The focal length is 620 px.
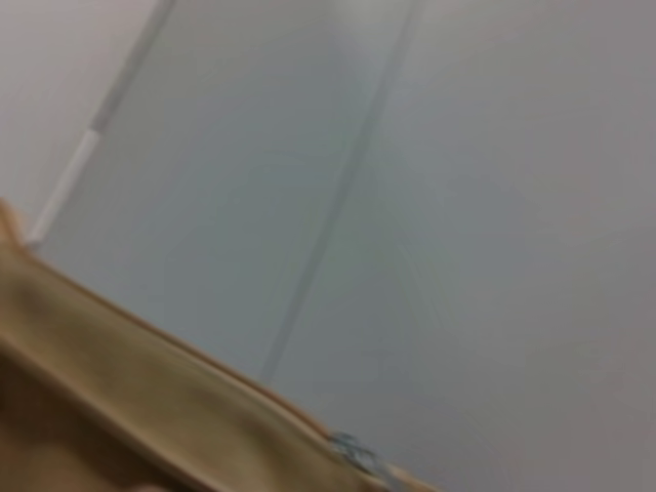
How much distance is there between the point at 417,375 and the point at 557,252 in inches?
6.07

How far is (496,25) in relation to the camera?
60.1 centimetres

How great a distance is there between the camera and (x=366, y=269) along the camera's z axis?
1.864 feet

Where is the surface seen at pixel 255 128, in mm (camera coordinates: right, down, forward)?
(-86, -129, 671)

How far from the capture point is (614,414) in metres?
0.468

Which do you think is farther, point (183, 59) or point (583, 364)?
point (183, 59)

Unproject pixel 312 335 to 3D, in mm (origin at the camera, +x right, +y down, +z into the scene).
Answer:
(-21, 80, 565)

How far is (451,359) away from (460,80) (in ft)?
0.873

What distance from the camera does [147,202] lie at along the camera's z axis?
2.276 ft

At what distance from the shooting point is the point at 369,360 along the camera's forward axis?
54.0cm

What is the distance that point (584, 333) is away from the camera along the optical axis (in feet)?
1.613

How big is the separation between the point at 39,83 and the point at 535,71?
1.823 feet

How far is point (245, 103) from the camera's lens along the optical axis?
2.261 ft

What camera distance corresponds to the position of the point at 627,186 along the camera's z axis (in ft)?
1.682

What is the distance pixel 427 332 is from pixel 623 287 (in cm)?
15.8

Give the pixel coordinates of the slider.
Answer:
[354, 451]

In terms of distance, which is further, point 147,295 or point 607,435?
point 147,295
